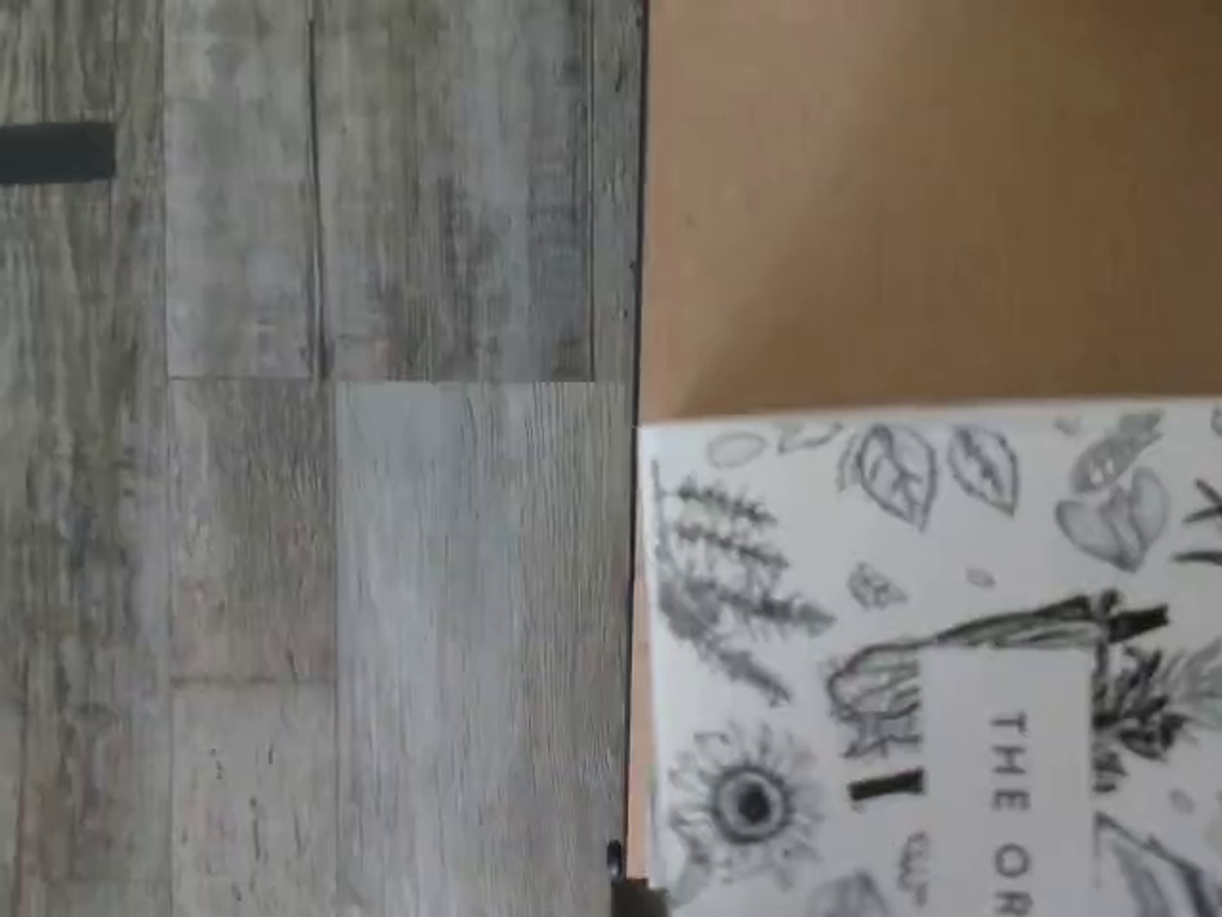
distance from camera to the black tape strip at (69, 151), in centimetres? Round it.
Roughly 36 centimeters.
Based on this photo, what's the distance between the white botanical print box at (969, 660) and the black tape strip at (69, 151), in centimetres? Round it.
About 35 centimeters.
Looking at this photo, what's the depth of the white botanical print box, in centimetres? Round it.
I'd say 10 centimeters.
